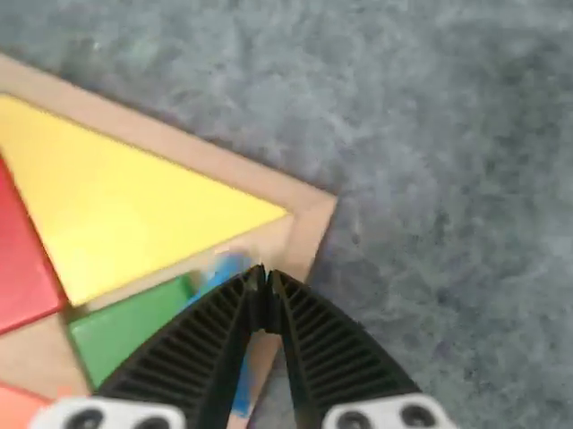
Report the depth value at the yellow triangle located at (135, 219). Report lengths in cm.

12.1

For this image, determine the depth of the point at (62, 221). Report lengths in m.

0.120

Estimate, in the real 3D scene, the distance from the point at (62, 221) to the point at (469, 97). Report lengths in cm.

13.3

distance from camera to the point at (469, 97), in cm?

13.4

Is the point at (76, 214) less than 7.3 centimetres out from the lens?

No

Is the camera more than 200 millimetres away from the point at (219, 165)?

No

